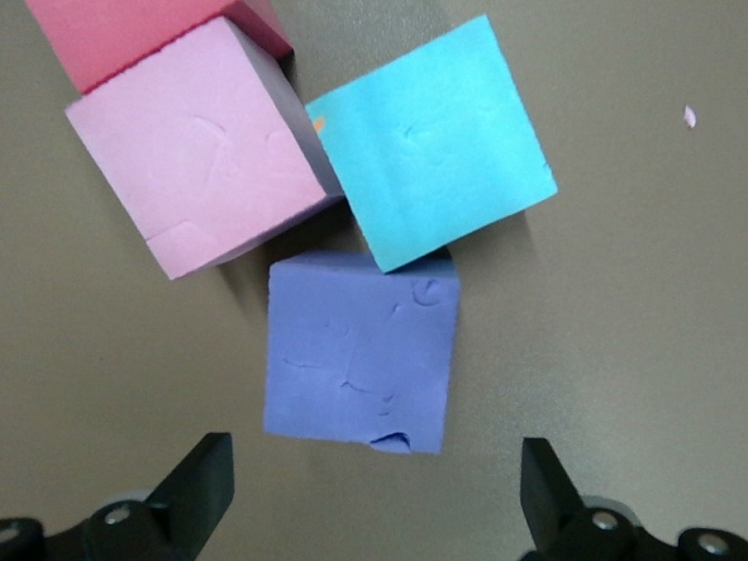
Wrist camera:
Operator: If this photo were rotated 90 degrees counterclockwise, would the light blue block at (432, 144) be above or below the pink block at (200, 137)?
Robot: above
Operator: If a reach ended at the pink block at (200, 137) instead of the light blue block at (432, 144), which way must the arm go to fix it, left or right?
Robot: right
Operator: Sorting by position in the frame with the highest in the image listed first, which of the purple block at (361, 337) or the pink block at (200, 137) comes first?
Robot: the pink block
